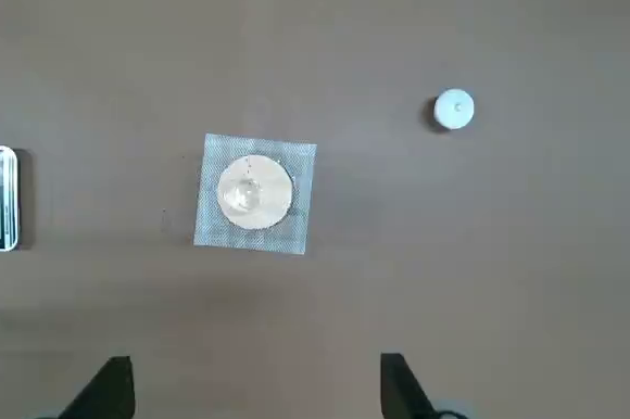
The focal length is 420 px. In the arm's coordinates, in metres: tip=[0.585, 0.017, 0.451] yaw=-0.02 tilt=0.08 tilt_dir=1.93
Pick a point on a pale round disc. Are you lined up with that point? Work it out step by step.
Pale round disc: at (254, 187)
Going straight down, the gripper lands at: (286, 246)
Error right in the picture: about -0.033 m
Error up in the picture: about 0.067 m
Picture right, in the arm's axes = (cos(yaw), sin(yaw)) = (cos(-0.02), sin(-0.02)) = (1.000, -0.020)
Picture up, in the arm's axes = (-sin(yaw), cos(yaw)) = (0.020, 1.000)
Move = error right * picture right + error up * picture up = -0.033 * (1.000, -0.020) + 0.067 * (0.020, 1.000) = (-0.032, 0.068) m
Goal = tip + move = (0.585, 0.017) + (-0.032, 0.068) = (0.553, 0.085) m
Distance to move = sqrt((-0.032)^2 + 0.068^2) = 0.075 m
Lined up (within 0.02 m)? 0.075 >= 0.02, so no
